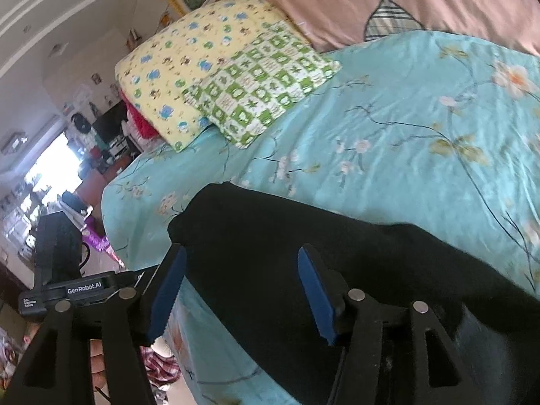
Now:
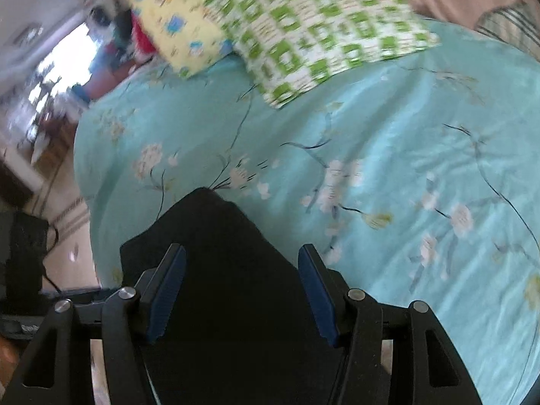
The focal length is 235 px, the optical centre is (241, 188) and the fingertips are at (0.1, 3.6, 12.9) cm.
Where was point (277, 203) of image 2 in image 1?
[256, 186]
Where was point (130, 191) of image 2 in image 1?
[159, 225]
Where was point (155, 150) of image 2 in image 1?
[171, 196]
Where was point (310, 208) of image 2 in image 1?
[274, 180]
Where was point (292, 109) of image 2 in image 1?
[254, 144]
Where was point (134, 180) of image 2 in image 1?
[160, 218]
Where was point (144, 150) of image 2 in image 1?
[163, 199]
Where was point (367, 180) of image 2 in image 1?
[301, 155]
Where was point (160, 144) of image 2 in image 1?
[174, 192]
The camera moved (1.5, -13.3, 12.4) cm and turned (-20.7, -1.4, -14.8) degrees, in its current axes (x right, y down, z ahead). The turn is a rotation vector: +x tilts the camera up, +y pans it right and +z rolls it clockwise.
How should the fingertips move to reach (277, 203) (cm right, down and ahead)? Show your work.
In image 1: (256, 186)
Lens distortion: small
Without the rotation = (256, 186) rotated by (20.7, 1.4, 14.8) degrees = (275, 103)
Shift in y = 103 − 203 = -100 px
Pixels from centre = 103 − 188 = -85 px
Depth = (focal length × move down − pixels from centre × move ahead) / shift = (235 × (-13.3) − (-85) × 12.4) / (-100) = (-3125.5 − (-1054)) / (-100) = -2071.5 / (-100) = 20.7 cm
Right of the camera = (x − centre x) × depth / focal length = (277 − 241) × 20.7 / 235 = 3.2 cm
Down from the camera = (y − centre y) × depth / focal length = (203 − 188) × 20.7 / 235 = 1.3 cm
Offset = (right, down, depth) − fingertips = (3.2, 1.3, 20.7) − (0.1, 3.6, 12.9) = (3.1, -2.3, 7.8) cm
Between the fingers? no
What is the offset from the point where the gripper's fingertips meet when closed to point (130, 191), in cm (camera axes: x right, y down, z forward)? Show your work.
In image 1: (159, 225)
Lens distortion: small
Without the rotation = (159, 225) rotated by (20.7, 1.4, 14.8) degrees = (168, 118)
Shift in y = 118 − 191 = -73 px
Pixels from centre = 118 − 188 = -70 px
Depth = (focal length × move down − pixels from centre × move ahead) / shift = (235 × (-13.3) − (-70) × 12.4) / (-73) = (-3125.5 − (-868)) / (-73) = -2257.5 / (-73) = 30.9 cm
Right of the camera ≈ -15.9 cm
Down from the camera ≈ 0.5 cm
Offset = (right, down, depth) − fingertips = (-15.9, 0.5, 30.9) − (0.1, 3.6, 12.9) = (-16.0, -3.1, 18.0) cm
Between the fingers? no
